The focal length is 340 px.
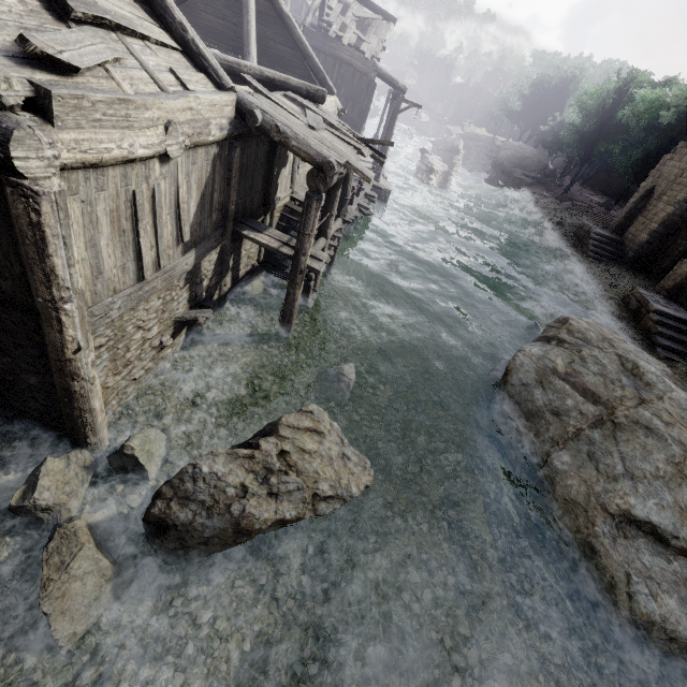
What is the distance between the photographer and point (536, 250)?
85.1ft

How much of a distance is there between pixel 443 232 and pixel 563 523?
19.9 metres

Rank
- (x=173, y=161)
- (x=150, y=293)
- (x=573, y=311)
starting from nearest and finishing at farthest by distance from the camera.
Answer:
(x=173, y=161), (x=150, y=293), (x=573, y=311)

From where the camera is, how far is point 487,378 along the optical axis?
40.8 ft

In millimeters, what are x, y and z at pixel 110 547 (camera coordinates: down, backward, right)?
(3260, -5477, -3722)

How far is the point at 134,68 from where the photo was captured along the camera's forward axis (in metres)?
5.35

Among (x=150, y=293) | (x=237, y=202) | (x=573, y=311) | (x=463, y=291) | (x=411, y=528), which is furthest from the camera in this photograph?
(x=573, y=311)

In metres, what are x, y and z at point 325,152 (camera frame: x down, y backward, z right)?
(-4.28, -7.72, -0.40)

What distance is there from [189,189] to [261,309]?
4.83m

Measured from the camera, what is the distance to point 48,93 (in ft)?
12.7

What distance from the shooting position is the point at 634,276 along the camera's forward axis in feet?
77.8

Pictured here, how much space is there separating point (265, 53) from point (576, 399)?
17.2 metres

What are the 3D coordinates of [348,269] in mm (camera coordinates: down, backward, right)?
(-3313, -15477, 218)

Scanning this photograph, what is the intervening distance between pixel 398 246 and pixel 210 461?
16816 millimetres

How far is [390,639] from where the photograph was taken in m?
5.99

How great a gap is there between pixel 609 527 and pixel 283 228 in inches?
508

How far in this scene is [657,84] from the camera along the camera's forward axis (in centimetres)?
3256

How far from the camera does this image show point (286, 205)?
12.8 metres

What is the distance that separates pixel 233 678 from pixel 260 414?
468 centimetres

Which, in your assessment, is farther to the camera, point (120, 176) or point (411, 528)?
point (411, 528)

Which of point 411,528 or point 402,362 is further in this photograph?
point 402,362

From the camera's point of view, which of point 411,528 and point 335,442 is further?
point 411,528

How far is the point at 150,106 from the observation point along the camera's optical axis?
5238 mm
